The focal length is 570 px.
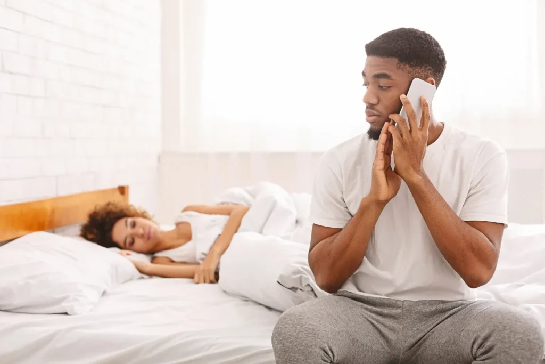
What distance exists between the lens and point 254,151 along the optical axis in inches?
136

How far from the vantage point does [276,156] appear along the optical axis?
3.44 metres

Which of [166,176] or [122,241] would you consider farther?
[166,176]

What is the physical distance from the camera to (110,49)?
3.04 metres

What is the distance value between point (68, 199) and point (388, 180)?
1.68 m

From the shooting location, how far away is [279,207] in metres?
2.42

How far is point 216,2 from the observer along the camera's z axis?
3516 mm

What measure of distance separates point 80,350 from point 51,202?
992 millimetres

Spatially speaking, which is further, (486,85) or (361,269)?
(486,85)

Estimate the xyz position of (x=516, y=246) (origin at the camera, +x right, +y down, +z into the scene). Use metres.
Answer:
(0.87, 0.23, 2.03)

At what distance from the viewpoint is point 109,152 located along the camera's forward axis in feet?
9.94

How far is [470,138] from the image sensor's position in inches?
59.4

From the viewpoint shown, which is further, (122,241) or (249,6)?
(249,6)

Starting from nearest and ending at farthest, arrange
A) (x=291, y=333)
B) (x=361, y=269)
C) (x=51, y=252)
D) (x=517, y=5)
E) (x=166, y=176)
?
(x=291, y=333) < (x=361, y=269) < (x=51, y=252) < (x=517, y=5) < (x=166, y=176)

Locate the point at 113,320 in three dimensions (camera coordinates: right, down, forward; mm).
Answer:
(-484, 422, 1735)

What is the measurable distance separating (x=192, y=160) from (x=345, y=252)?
7.63ft

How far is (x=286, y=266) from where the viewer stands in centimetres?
180

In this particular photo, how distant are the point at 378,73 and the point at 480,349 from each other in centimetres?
73

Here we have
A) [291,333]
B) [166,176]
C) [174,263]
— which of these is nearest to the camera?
[291,333]

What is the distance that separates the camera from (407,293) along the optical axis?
144 cm

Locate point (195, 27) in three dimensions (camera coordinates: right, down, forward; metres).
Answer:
(-0.48, -0.97, 3.59)

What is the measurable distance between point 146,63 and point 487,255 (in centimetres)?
261

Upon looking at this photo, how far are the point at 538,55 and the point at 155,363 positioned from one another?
8.43 ft
